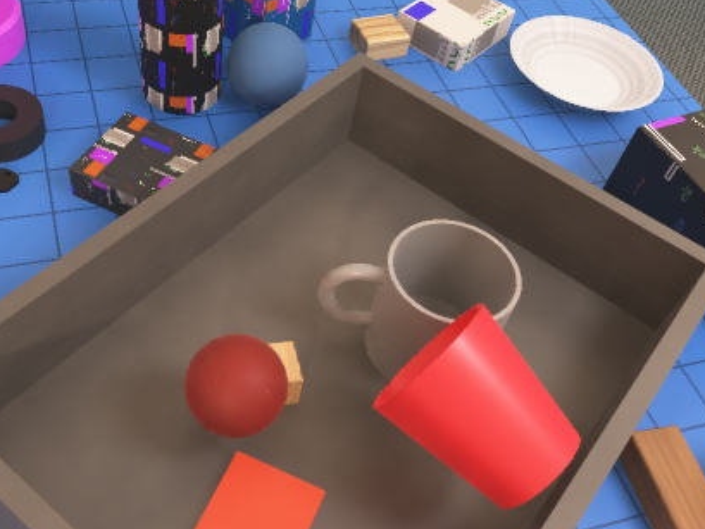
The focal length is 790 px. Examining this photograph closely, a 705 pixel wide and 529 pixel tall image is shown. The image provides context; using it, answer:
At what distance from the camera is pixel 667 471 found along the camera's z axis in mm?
477

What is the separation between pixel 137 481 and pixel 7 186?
0.822ft

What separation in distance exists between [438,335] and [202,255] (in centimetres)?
18.8

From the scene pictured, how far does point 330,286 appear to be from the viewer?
48.2 cm

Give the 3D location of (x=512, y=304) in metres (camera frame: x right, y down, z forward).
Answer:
(0.092, 0.023, 0.464)

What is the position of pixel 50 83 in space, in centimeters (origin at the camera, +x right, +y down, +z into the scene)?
(-24.8, -14.9, 64.2)

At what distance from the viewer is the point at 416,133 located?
0.604m

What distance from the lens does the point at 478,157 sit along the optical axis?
1.909 feet

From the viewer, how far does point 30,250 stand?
530 mm

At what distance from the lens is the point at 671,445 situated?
0.489 m

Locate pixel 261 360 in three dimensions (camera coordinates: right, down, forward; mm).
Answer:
(-48, 51, 413)

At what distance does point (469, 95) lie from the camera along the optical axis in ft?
2.366

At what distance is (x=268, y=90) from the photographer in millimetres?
627

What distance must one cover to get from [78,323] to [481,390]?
243 mm

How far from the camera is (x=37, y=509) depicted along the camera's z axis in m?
0.346
